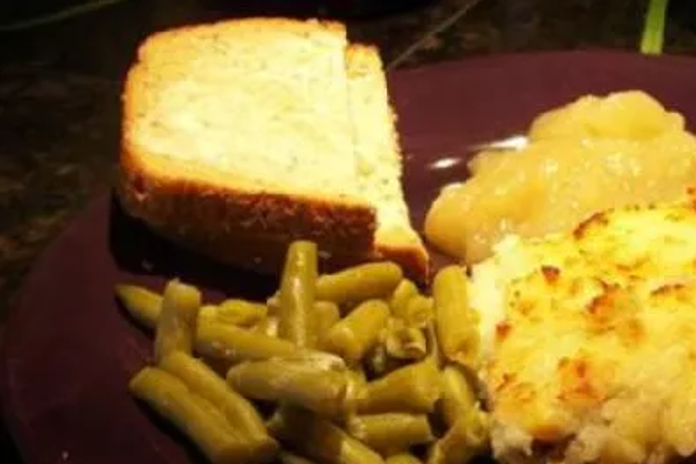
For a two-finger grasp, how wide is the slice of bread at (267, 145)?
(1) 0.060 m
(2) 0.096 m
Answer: (2) 0.096 m
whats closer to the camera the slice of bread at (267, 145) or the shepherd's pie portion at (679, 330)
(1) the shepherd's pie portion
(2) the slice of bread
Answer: (1) the shepherd's pie portion
